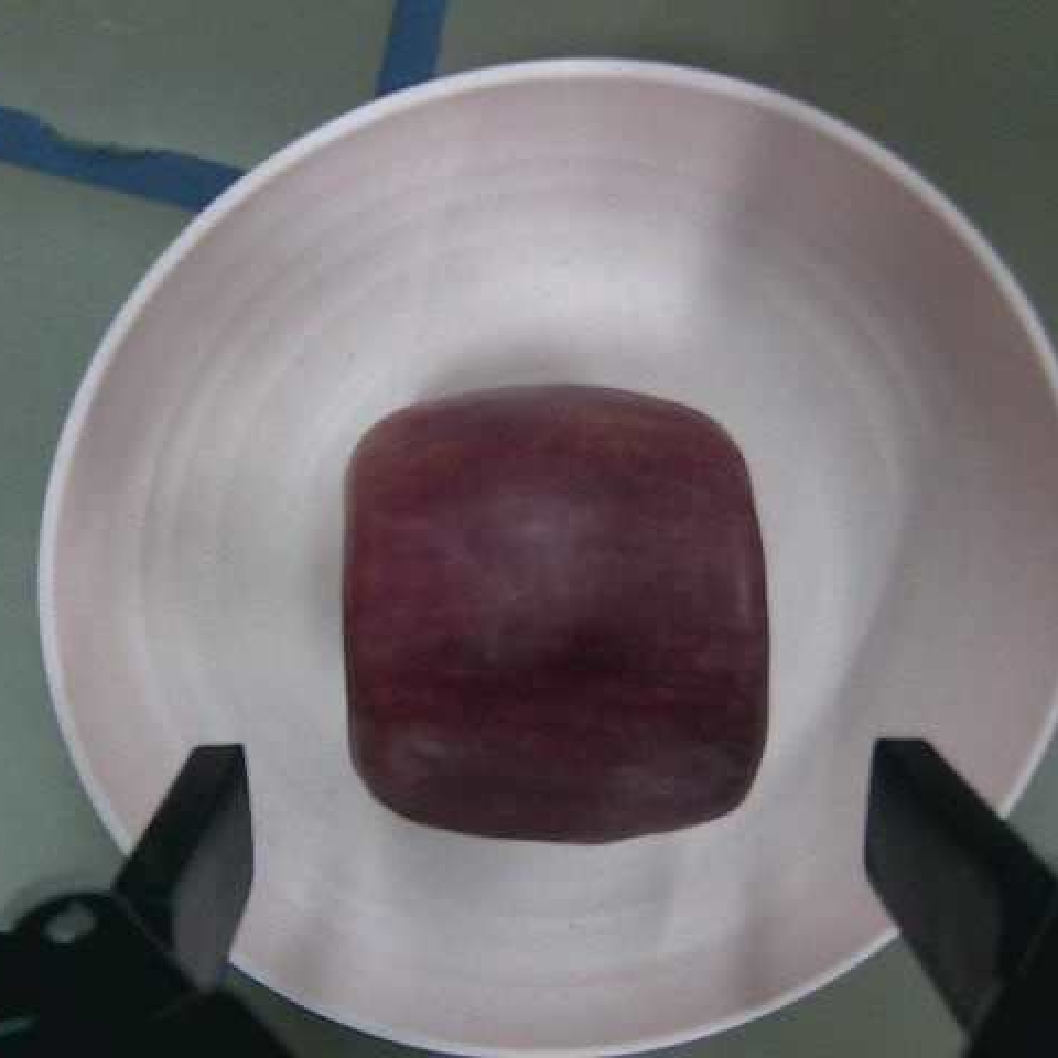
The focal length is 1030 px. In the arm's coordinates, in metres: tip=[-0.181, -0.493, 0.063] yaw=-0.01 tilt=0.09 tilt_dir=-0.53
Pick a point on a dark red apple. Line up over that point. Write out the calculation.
Dark red apple: at (558, 574)
Going straight down, the gripper lands at: (554, 775)
Gap right in the picture ~ -0.001 m
Gap up in the picture ~ 0.037 m
Picture right, in the arm's axes = (cos(yaw), sin(yaw)) = (cos(-0.01), sin(-0.01)) = (1.000, -0.010)
Picture up, in the arm's axes = (-sin(yaw), cos(yaw)) = (0.010, 1.000)
Move = gap right * picture right + gap up * picture up = -0.001 * (1.000, -0.010) + 0.037 * (0.010, 1.000) = (-0.001, 0.037) m
Target = tip + move = (-0.181, -0.493) + (-0.001, 0.037) = (-0.182, -0.456) m
Length of the move = sqrt((-0.001)**2 + 0.037**2) = 0.037 m
Lined up to begin with (within 0.02 m)? 0.037 >= 0.02, so no
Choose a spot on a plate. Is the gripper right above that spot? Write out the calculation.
Plate: at (675, 232)
Going straight down, the gripper lands at: (554, 775)
Gap right in the picture ~ 0.030 m
Gap up in the picture ~ 0.081 m
Picture right, in the arm's axes = (cos(yaw), sin(yaw)) = (cos(-0.01), sin(-0.01)) = (1.000, -0.010)
Picture up, in the arm's axes = (-sin(yaw), cos(yaw)) = (0.010, 1.000)
Move = gap right * picture right + gap up * picture up = 0.030 * (1.000, -0.010) + 0.081 * (0.010, 1.000) = (0.031, 0.081) m
Target = tip + move = (-0.181, -0.493) + (0.031, 0.081) = (-0.150, -0.412) m
Length of the move = sqrt(0.031**2 + 0.081**2) = 0.087 m
Lined up (within 0.02 m)? 0.087 >= 0.02, so no
